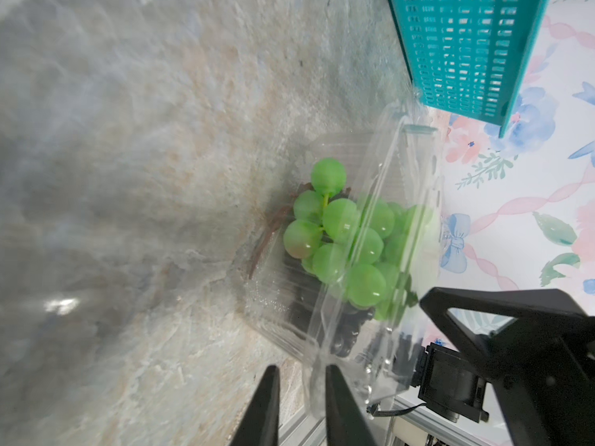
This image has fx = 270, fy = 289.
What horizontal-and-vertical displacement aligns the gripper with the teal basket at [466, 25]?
Right 12.7 cm / up 12.4 cm

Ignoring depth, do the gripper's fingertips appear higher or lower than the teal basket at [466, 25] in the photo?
Lower

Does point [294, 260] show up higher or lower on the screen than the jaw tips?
Higher

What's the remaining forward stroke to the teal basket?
18.8 cm

